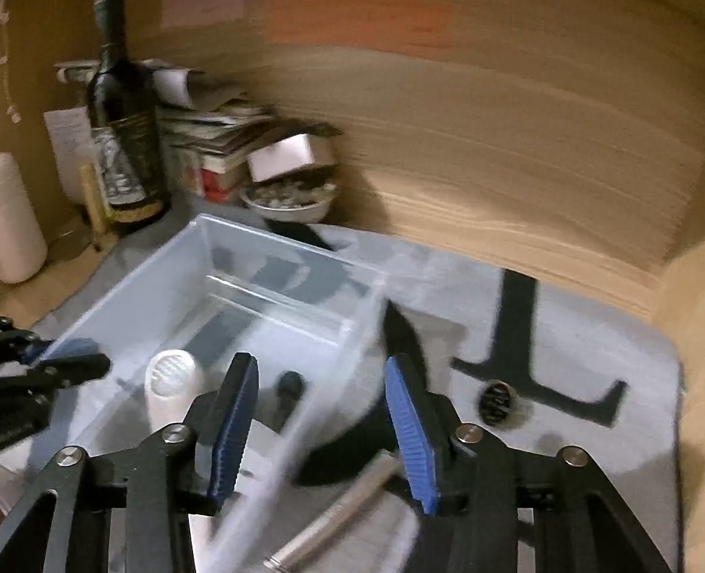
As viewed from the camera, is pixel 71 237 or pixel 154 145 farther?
pixel 71 237

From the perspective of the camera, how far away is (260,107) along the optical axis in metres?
0.388

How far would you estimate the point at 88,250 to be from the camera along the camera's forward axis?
36.9 centimetres

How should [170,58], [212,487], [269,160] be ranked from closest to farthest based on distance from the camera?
1. [212,487]
2. [269,160]
3. [170,58]

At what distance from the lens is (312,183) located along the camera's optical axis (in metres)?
0.390

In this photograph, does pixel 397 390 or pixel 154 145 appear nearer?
pixel 397 390

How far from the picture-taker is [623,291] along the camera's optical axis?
371 millimetres

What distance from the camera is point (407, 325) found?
312mm

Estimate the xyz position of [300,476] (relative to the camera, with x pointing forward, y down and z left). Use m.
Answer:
(0.206, 0.120, 0.031)

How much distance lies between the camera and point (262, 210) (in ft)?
1.209

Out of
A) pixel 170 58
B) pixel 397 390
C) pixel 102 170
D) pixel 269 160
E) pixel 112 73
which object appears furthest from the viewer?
pixel 170 58

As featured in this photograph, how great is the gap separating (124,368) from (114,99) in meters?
0.247

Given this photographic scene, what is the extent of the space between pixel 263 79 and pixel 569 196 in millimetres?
383

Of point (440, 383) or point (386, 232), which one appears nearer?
point (440, 383)

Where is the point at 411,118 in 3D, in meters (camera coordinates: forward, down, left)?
(0.364, -0.181, -0.067)

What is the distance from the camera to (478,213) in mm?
401

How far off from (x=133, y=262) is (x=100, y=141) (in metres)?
0.132

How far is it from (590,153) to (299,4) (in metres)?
0.354

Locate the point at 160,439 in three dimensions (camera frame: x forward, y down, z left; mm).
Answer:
(70, 36, 43)

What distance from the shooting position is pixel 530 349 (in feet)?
0.976

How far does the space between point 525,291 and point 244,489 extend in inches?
12.27

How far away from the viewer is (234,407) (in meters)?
0.087

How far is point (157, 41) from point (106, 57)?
21.5 cm
